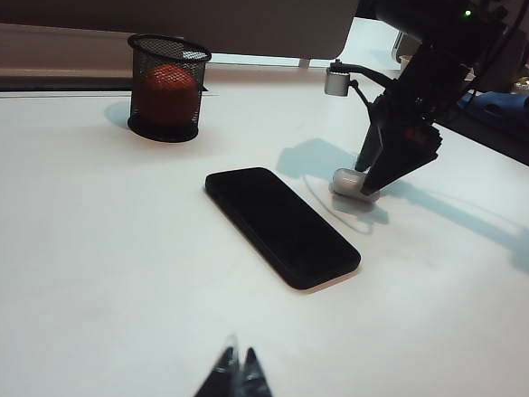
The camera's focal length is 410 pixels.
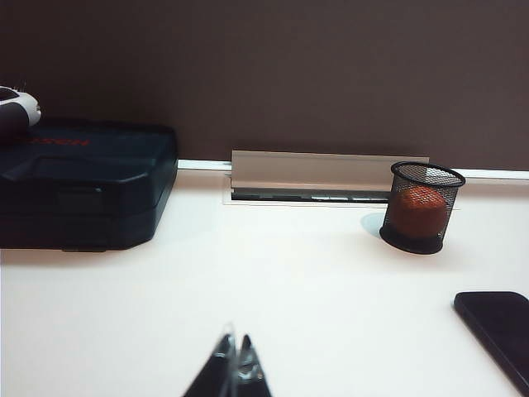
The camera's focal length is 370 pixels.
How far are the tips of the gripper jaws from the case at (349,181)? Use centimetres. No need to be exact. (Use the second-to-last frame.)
about 38 centimetres
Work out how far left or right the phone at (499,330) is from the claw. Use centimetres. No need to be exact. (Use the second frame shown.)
right by 22 centimetres
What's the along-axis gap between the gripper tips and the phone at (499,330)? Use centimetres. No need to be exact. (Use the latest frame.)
about 18 centimetres
